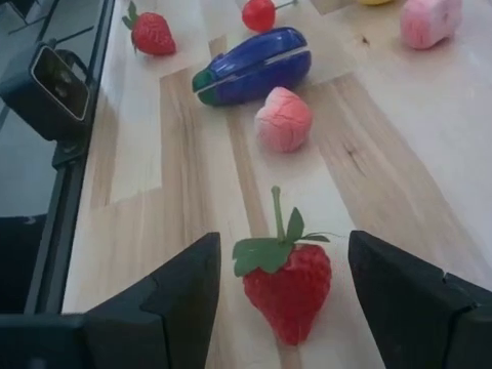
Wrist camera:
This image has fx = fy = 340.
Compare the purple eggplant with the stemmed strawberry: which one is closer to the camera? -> The stemmed strawberry.
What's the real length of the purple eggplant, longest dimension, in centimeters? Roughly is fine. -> Approx. 7 centimetres.
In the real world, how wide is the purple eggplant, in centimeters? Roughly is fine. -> Approx. 3 centimetres.
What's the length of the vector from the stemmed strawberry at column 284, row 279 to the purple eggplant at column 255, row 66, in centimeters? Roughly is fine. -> Approx. 13 centimetres.
